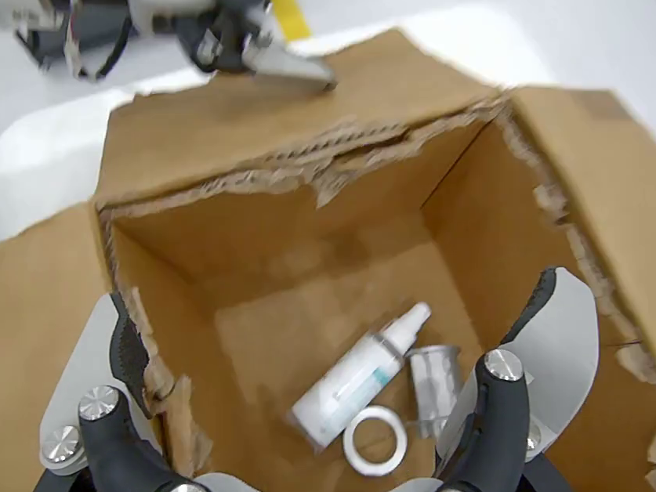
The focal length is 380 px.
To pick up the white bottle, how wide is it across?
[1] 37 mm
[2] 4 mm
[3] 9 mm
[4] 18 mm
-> 1
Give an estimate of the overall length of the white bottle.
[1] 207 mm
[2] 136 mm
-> 2
